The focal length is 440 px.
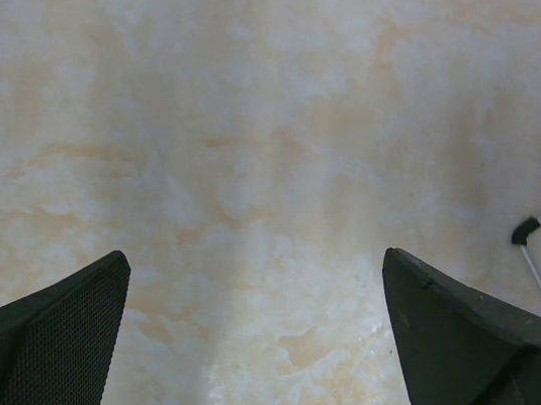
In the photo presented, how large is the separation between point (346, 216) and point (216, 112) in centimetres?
12.5

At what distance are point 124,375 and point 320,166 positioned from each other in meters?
0.212

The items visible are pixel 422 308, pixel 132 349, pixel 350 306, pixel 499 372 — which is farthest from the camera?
pixel 350 306

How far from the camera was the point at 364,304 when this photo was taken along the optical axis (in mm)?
340

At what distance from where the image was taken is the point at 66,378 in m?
0.098

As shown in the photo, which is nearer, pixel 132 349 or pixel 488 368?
pixel 488 368

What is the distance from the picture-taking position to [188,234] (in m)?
0.321

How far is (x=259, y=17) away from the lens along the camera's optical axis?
325 millimetres

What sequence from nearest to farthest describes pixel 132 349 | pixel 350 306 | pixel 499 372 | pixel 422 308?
pixel 499 372 < pixel 422 308 < pixel 132 349 < pixel 350 306

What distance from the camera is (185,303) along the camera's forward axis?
1.053ft

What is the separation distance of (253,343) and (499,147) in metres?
0.247

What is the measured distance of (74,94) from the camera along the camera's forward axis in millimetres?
308

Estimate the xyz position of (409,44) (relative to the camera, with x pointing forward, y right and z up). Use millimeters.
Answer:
(341, 107, 122)

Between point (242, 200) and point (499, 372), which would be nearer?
point (499, 372)

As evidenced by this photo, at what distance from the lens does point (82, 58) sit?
1.011 ft

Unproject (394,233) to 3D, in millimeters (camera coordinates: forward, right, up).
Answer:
(342, 96, -24)

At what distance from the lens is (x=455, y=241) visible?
1.144ft

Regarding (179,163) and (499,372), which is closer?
(499,372)

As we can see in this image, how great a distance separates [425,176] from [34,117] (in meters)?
0.294

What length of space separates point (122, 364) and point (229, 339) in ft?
0.261

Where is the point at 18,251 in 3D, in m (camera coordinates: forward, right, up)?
(0.304, -0.180, -0.035)

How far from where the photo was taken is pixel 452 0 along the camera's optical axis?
1.134 feet

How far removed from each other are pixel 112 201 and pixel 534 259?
1.097ft
